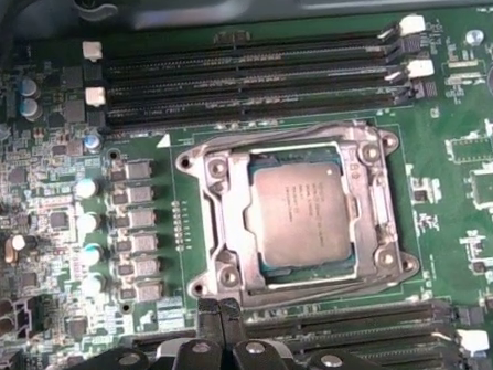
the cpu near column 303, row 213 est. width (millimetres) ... 44
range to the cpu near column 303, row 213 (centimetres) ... 18.7
